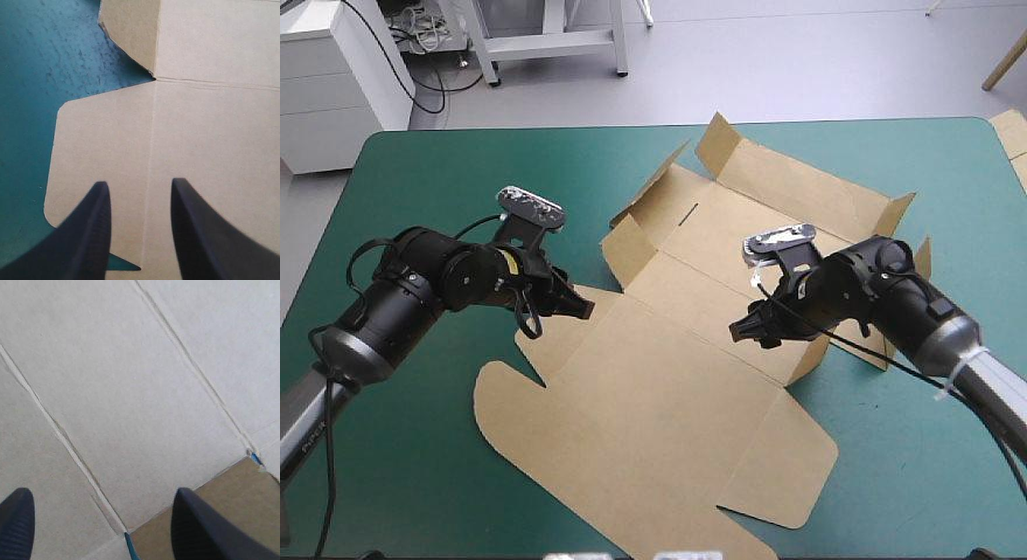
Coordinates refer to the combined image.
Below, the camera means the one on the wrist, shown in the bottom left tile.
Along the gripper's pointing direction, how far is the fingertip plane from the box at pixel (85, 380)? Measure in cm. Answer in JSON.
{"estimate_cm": 11.8}

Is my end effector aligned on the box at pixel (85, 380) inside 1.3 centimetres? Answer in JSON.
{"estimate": false}

